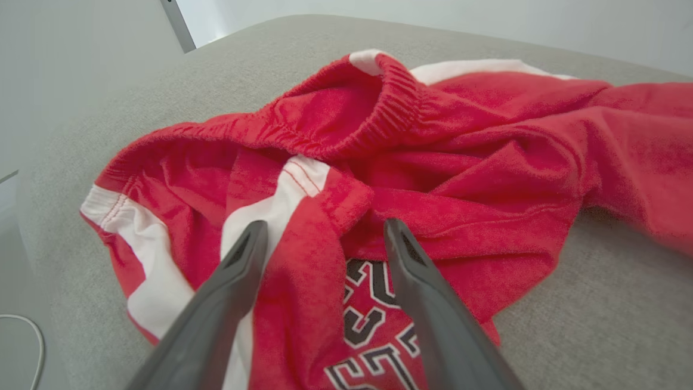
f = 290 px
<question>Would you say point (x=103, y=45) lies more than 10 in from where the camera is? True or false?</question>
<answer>True.</answer>
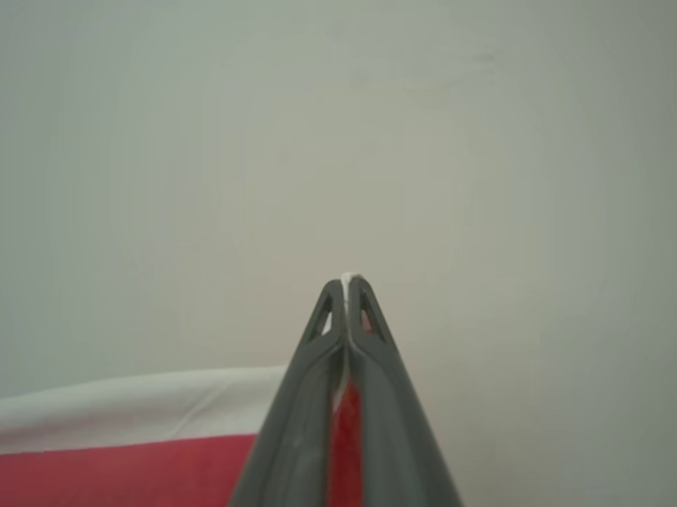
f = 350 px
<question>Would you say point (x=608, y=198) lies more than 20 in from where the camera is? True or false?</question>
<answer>False.</answer>
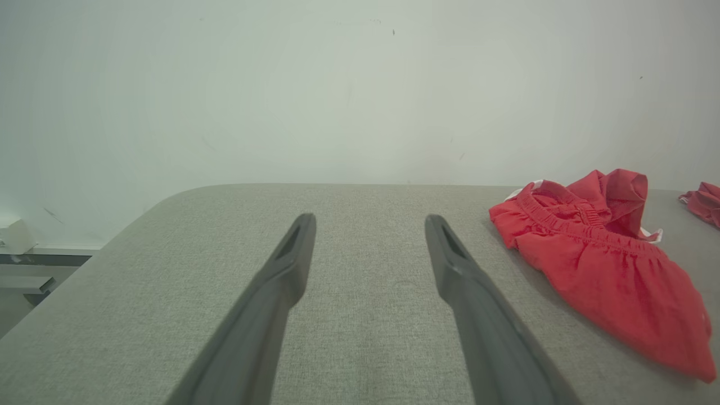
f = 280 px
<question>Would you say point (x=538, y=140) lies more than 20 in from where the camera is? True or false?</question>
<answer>True.</answer>
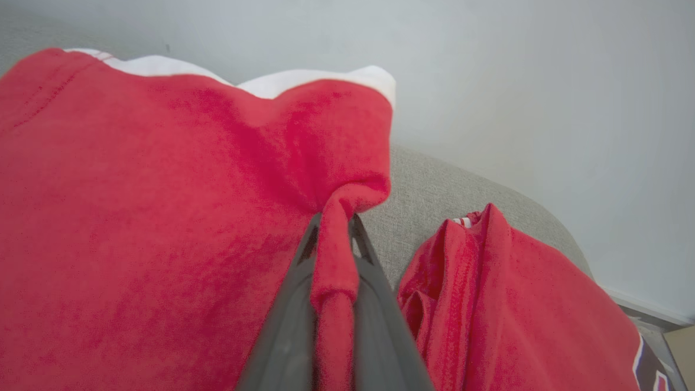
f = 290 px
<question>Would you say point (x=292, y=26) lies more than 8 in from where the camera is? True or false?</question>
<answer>True.</answer>
